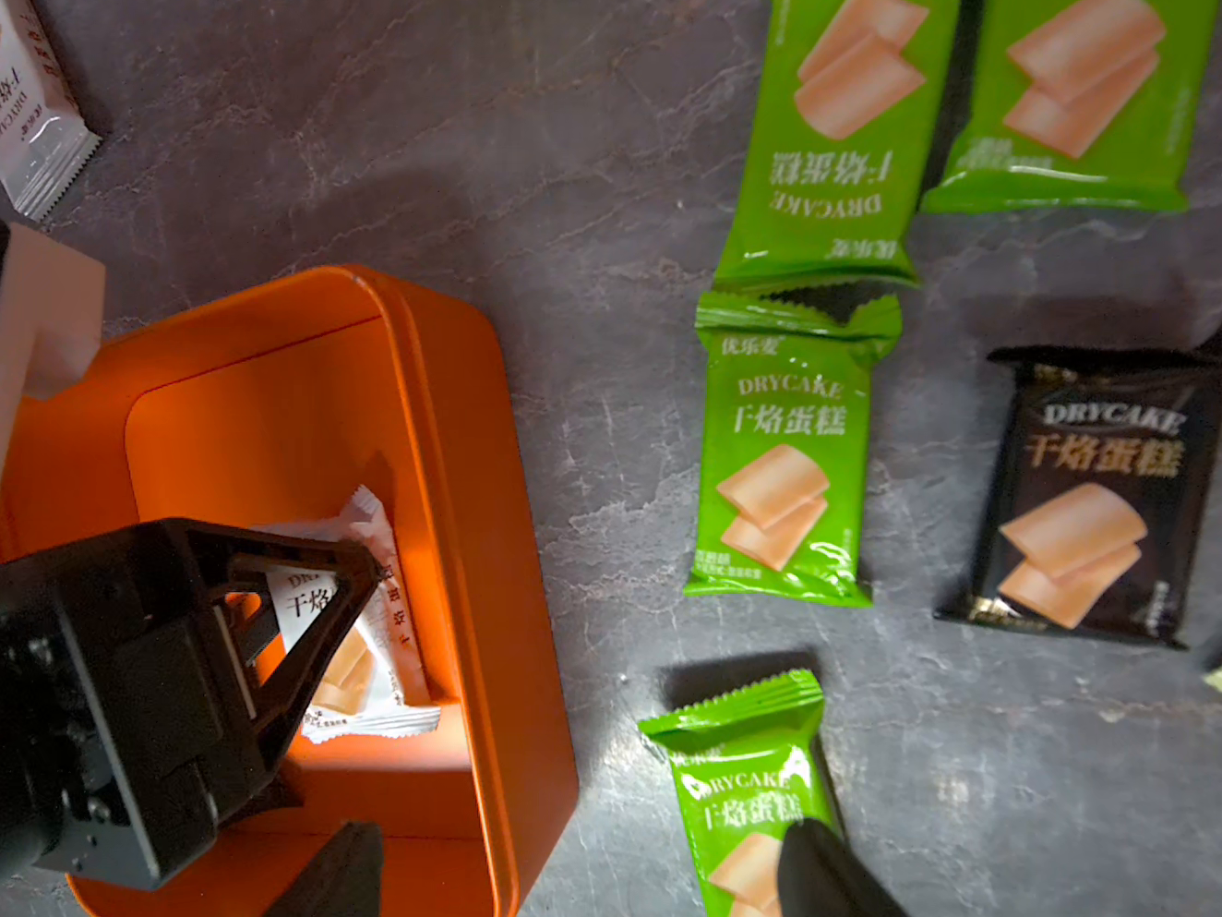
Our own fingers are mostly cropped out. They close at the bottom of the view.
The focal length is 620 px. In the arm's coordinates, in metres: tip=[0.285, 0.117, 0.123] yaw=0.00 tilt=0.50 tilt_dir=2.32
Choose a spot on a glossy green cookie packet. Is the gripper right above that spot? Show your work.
Glossy green cookie packet: pixel (856, 60)
Where the gripper would land: (699, 641)
Offset right in the image ≈ 0.037 m
Offset up in the image ≈ 0.148 m
Image right, in the arm's axes = (cos(yaw), sin(yaw)) = (cos(0.00), sin(0.00)) = (1.000, 0.000)
Image up, in the arm's axes = (-sin(yaw), cos(yaw)) = (0.000, 1.000)
Move = offset right · image right + offset up · image up = 0.037 · (1.000, 0.000) + 0.148 · (0.000, 1.000) = (0.037, 0.148) m
Goal = tip + move = (0.285, 0.117) + (0.037, 0.148) = (0.322, 0.265) m
Length of the move = √(0.037² + 0.148²) = 0.153 m
Lined up (within 0.02 m)? 0.153 ≥ 0.02, so no
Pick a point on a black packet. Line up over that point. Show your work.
Black packet: pixel (1115, 417)
Where the gripper would land: (699, 641)
Offset right in the image ≈ 0.096 m
Offset up in the image ≈ 0.066 m
Image right, in the arm's axes = (cos(yaw), sin(yaw)) = (cos(0.00), sin(0.00)) = (1.000, 0.000)
Image up, in the arm's axes = (-sin(yaw), cos(yaw)) = (0.000, 1.000)
Move = offset right · image right + offset up · image up = 0.096 · (1.000, 0.000) + 0.066 · (0.000, 1.000) = (0.096, 0.066) m
Goal = tip + move = (0.285, 0.117) + (0.096, 0.066) = (0.381, 0.183) m
Length of the move = √(0.096² + 0.066²) = 0.116 m
Already lined up (within 0.02 m)? 0.116 ≥ 0.02, so no
